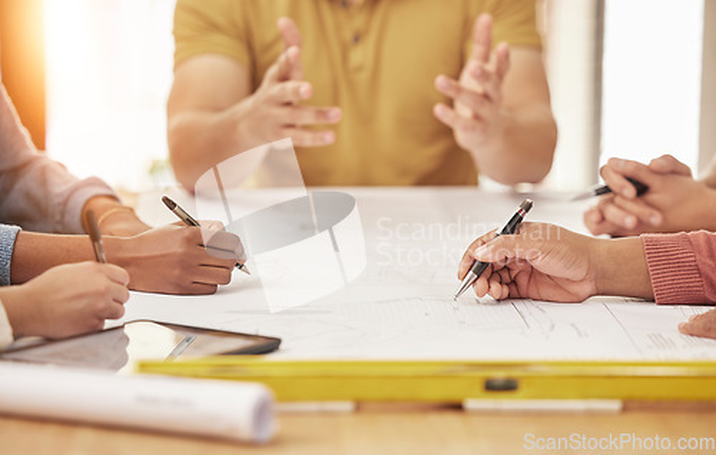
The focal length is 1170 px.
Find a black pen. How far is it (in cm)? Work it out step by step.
Location: (504, 232)
Edge pixels: (454, 298), (530, 201)
Size in pixels = √((530 − 454)² + (298 − 201)²) = 123 px
True size ≈ 12.0 cm
Distance = focal length × true size ÷ size in pixels = 1170 × 12.0 ÷ 123 = 114.1 cm
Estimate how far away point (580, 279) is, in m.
1.14
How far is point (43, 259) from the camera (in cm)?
119.6
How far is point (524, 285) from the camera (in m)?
1.14
